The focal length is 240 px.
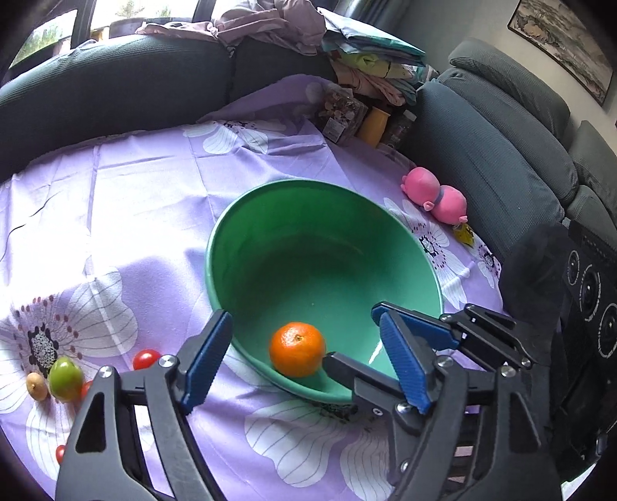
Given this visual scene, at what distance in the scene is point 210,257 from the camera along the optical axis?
0.144 metres

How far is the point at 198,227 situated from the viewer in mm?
239

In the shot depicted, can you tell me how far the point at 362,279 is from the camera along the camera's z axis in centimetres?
26.9

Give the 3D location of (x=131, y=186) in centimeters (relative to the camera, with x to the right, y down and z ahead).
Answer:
(-23.8, -8.8, 24.2)

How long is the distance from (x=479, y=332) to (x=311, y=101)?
1.858 ft

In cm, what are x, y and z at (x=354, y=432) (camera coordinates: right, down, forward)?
(3.4, 13.8, 13.9)

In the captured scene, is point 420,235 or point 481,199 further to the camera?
point 481,199

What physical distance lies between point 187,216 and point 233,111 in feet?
1.059

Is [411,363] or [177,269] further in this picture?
[177,269]

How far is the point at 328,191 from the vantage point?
24.4 centimetres

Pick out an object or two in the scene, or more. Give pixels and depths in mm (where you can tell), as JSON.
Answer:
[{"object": "green fruit", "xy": [66, 378]}, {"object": "green bowl", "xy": [309, 200], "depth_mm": 247}, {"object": "orange", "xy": [297, 349], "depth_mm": 166}, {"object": "tabletop", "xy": [154, 200], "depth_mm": 244}, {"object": "cherry tomato", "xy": [145, 358], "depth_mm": 131}, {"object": "tan small fruit", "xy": [37, 386]}]

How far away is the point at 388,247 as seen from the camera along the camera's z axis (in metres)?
0.255

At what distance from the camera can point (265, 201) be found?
21.9 centimetres

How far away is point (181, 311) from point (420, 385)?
0.553ft

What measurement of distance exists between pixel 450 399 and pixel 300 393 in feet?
0.269

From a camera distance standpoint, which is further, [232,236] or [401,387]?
[232,236]

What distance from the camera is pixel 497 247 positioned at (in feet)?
1.644

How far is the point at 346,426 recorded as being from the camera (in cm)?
14.1
